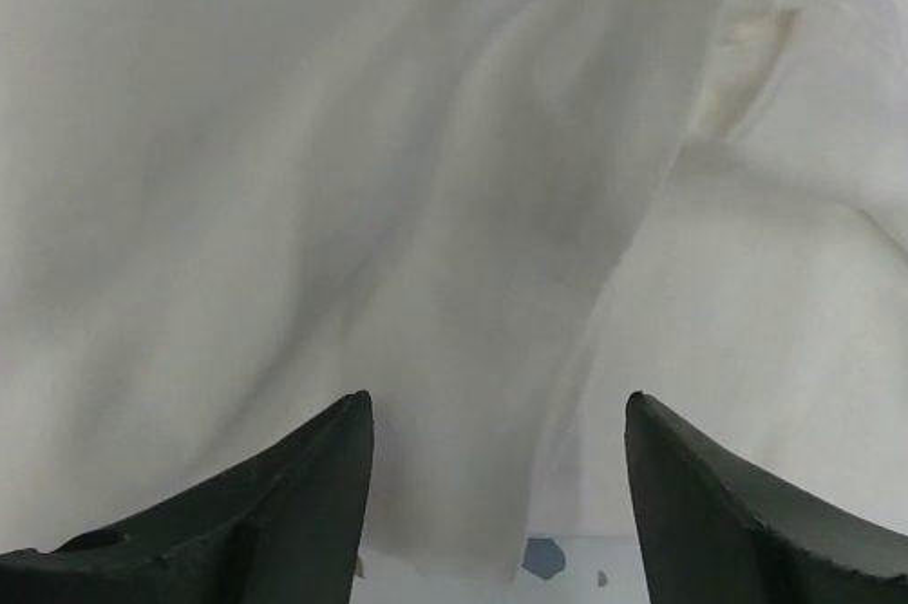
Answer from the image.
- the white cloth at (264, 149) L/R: Left.
